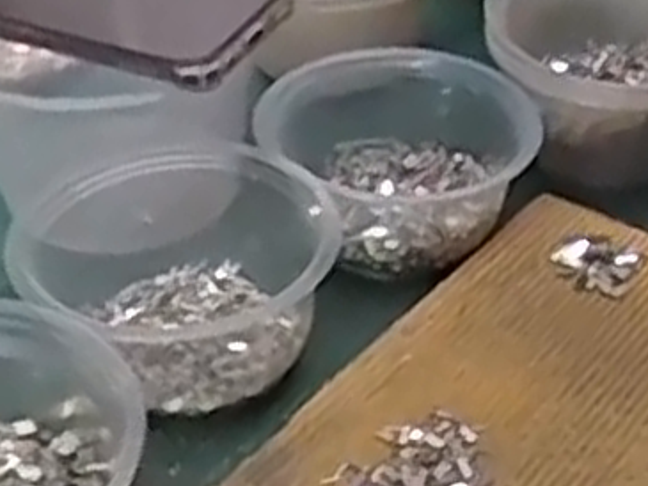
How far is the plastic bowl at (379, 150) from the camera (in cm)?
53.7
